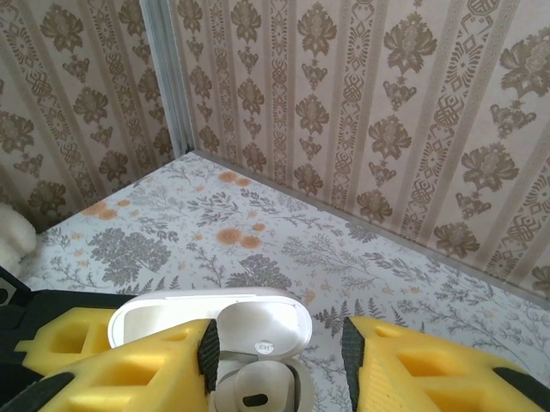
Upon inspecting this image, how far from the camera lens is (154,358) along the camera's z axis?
7.0 cm

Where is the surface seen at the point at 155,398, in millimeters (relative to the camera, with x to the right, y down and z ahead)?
(-20, 32, 56)

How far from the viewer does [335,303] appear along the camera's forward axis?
471mm

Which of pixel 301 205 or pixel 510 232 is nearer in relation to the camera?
pixel 510 232

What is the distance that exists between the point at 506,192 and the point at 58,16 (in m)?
0.74

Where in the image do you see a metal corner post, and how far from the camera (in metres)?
(168,77), 0.736 metres

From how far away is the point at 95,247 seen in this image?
1.839ft

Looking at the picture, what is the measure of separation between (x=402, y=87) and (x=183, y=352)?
48.2 centimetres

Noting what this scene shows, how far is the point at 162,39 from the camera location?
2.259ft

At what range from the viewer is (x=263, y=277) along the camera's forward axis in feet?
1.67

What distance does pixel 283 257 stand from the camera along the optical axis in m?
0.54

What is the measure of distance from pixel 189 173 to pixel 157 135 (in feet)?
0.49

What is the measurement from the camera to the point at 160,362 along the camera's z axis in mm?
70

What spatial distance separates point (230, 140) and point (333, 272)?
399 millimetres

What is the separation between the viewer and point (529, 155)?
0.41 m

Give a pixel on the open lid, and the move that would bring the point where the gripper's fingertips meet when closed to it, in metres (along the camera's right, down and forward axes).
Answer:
[259, 322], offset (-0.007, -0.001, 0.006)

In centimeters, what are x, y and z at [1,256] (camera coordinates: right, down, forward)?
(-40.1, 7.3, 48.1)

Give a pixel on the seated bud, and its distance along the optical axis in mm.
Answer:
[259,387], 98 mm

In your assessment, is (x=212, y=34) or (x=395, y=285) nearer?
(x=395, y=285)

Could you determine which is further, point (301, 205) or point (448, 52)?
point (301, 205)
